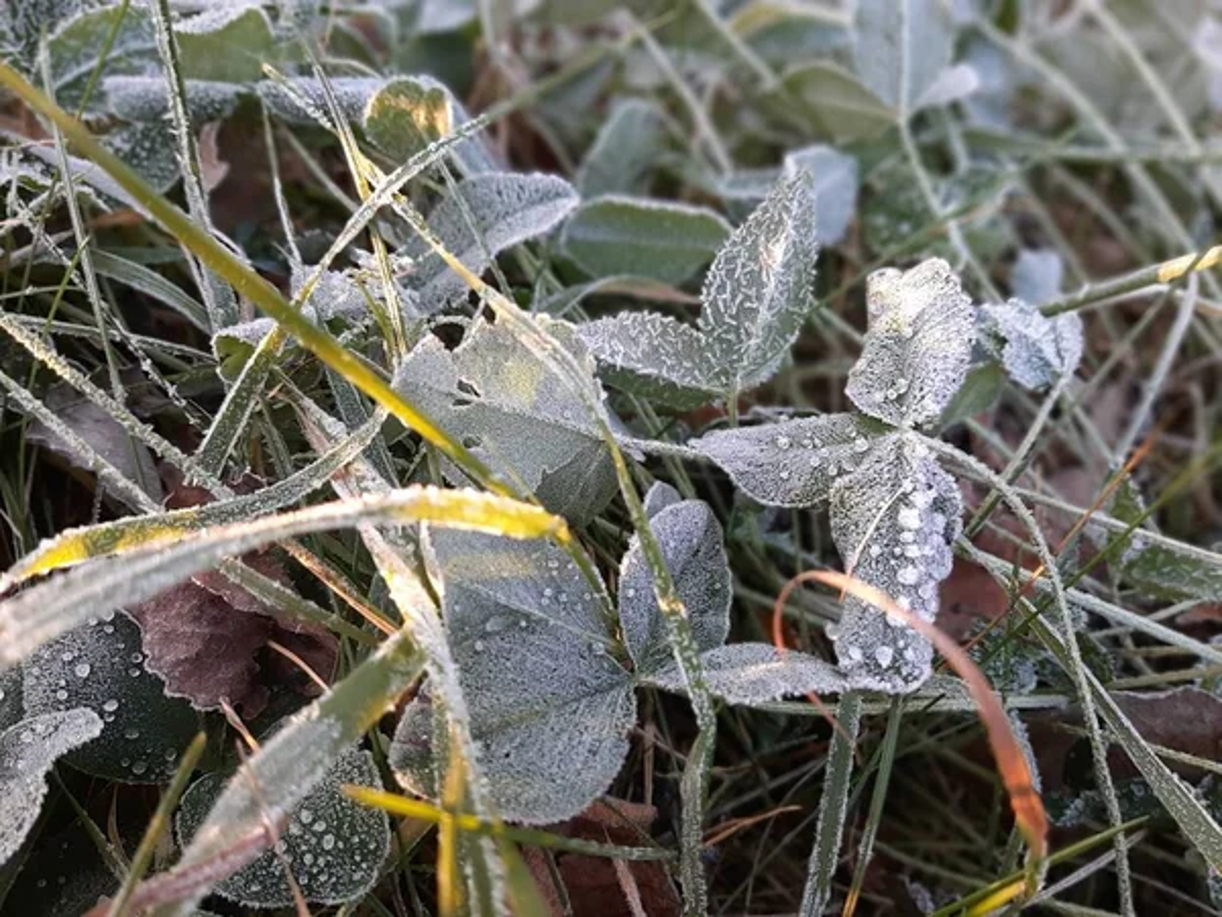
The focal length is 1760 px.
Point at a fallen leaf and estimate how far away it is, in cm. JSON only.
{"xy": [227, 632], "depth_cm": 22.9}
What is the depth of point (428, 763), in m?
0.206
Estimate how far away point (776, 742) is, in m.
0.251
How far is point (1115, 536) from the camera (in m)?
0.248
